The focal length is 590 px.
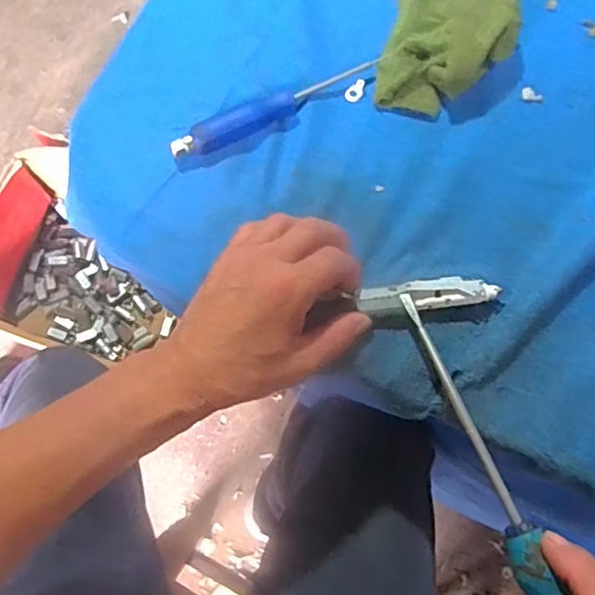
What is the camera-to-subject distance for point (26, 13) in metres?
1.173

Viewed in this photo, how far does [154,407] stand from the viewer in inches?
12.33

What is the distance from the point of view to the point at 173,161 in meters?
0.403

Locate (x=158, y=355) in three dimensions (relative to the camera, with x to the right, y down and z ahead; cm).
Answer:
(-8.0, 3.4, 33.3)

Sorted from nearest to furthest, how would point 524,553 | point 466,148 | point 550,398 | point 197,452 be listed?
point 524,553
point 550,398
point 466,148
point 197,452

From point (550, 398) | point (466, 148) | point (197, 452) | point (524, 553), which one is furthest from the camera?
point (197, 452)

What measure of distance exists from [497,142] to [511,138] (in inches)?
0.43

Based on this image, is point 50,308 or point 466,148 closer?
point 466,148

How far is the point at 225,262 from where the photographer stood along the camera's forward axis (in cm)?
36.0

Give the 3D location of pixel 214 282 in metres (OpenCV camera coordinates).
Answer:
(-0.051, -0.009, 0.356)

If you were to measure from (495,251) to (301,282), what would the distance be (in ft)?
0.469

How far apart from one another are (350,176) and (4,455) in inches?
10.77

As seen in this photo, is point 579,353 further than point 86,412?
Yes

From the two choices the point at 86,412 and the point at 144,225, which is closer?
the point at 86,412

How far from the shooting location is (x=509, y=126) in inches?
16.55

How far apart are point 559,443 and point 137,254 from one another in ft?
0.975

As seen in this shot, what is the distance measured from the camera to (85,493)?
1.011 feet

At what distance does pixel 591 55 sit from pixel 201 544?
82.9 centimetres

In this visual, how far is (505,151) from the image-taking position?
0.415 metres

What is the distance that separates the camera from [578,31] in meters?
0.448

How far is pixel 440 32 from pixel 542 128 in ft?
0.320

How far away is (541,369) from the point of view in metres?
0.377

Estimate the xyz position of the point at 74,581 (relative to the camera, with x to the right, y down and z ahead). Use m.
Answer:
(-0.172, 0.219, 0.440)
